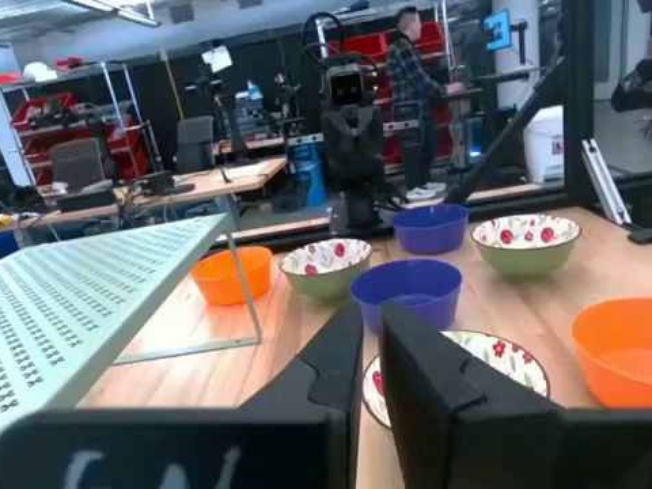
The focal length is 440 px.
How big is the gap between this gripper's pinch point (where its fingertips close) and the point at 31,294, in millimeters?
316

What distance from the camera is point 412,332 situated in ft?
0.276

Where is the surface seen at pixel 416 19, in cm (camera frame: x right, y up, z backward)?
(62.2, 155.0, -302.3)

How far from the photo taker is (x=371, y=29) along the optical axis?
339.8cm

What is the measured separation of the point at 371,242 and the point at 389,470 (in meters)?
0.474

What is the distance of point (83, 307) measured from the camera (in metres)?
0.275

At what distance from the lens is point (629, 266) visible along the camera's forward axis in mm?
502

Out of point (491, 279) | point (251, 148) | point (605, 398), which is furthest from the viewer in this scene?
point (251, 148)

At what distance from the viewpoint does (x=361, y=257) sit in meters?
0.591

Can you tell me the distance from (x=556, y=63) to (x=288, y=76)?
3276 millimetres

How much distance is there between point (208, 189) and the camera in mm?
2083

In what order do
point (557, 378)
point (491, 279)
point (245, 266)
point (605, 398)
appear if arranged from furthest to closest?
1. point (245, 266)
2. point (491, 279)
3. point (557, 378)
4. point (605, 398)

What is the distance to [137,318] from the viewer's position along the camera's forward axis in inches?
10.11

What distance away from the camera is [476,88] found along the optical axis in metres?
3.263

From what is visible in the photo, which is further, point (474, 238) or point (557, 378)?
point (474, 238)

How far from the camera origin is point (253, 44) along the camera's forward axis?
11.896 feet

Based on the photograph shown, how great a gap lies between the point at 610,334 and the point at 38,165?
4016 mm

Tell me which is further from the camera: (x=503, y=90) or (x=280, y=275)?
(x=503, y=90)

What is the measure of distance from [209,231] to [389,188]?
18.26 inches

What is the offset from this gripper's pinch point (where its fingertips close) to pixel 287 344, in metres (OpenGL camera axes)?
(-0.054, -0.090, -0.376)

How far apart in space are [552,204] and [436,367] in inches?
30.07

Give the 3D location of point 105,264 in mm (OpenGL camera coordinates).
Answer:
(-182, -16, -364)

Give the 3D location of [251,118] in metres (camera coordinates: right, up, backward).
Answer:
(-0.591, 1.002, -3.525)

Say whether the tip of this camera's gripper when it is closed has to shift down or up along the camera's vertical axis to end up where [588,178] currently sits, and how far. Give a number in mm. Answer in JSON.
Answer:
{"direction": "up", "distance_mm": 127}

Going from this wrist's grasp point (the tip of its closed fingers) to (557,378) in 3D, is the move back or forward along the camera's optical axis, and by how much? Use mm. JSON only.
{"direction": "forward", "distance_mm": 243}

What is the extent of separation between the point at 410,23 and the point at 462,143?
0.976m

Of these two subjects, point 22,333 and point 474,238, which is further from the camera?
point 474,238
